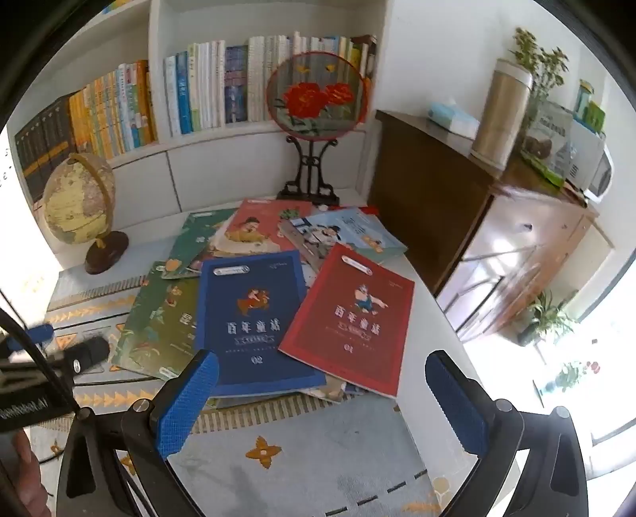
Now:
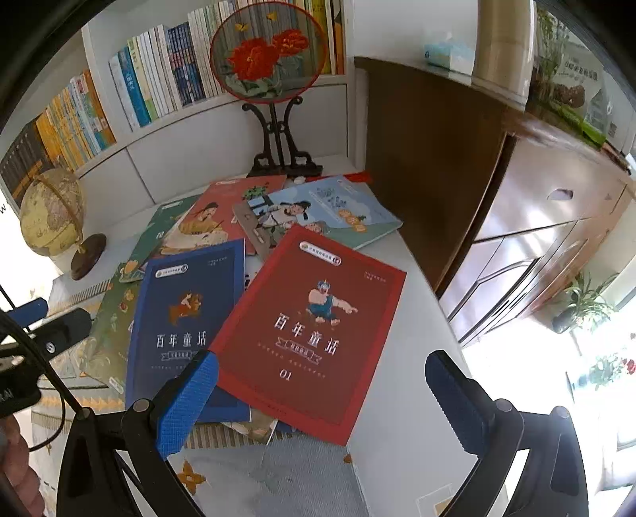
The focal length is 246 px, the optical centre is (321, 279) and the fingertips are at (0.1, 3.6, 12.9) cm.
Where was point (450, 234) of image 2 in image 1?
[442, 260]
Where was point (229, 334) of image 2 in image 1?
[303, 320]
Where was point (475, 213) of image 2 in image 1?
[461, 246]
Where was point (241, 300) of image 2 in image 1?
[308, 295]
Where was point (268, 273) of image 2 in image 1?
[324, 277]
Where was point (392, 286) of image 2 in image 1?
[407, 291]
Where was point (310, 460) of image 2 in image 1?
[370, 414]
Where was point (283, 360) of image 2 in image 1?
[345, 338]
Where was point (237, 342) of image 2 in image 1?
[310, 326]
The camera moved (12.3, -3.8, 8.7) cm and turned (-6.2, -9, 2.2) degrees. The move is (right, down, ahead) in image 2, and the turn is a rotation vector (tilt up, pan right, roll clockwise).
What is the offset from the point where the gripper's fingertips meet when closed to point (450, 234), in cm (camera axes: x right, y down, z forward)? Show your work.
Same point in image 1: (442, 260)
Lens distortion: too large to triangulate
Depth by eye ≈ 26.8 cm
Right of the camera ≈ 15.9 cm
Down from the camera ≈ -5.6 cm
Offset = (right, down, depth) − fingertips = (15.9, -5.6, 26.8) − (0.1, 3.6, 12.9) = (15.8, -9.2, 13.9) cm
Between the fingers? no
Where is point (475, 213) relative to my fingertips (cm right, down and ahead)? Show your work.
Same point in image 1: (461, 246)
Lens distortion: too large to triangulate
Depth by eye ≈ 22.0 cm
Right of the camera ≈ 16.7 cm
Down from the camera ≈ -7.1 cm
Offset = (right, down, depth) − fingertips = (16.7, -7.1, 22.0) − (0.1, 3.6, 12.9) = (16.6, -10.7, 9.1) cm
Between the fingers? no
